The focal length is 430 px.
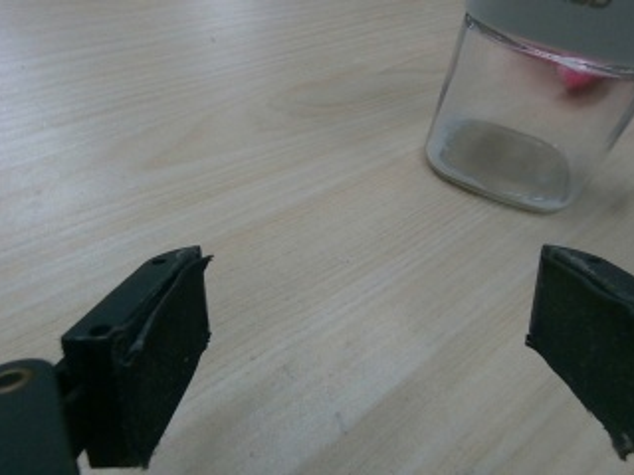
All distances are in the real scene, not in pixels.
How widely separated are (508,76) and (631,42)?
41 mm

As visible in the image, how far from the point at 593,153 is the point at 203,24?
11.52 inches

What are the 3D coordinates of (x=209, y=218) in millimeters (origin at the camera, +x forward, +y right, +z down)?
(179, -44, -8)

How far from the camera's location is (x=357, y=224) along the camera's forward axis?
0.18 m

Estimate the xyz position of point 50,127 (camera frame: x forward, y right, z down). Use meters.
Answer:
(0.223, -0.135, -0.056)

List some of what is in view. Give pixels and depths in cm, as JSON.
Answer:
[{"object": "jar", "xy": [535, 109], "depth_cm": 17.2}]

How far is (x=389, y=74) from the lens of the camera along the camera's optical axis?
0.948 ft

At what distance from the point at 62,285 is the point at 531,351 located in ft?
0.53

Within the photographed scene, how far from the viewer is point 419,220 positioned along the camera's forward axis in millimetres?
183

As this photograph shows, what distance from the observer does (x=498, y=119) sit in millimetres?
180

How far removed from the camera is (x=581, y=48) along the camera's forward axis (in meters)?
0.15

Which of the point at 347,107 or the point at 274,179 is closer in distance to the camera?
the point at 274,179

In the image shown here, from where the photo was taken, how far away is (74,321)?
14.1cm

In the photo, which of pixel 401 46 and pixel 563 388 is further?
pixel 401 46

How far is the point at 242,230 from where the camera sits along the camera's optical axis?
6.87 inches

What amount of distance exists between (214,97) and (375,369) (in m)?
0.19

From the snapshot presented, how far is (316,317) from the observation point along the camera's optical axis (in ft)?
0.48

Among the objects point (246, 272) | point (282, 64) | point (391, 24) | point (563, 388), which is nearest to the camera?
point (563, 388)
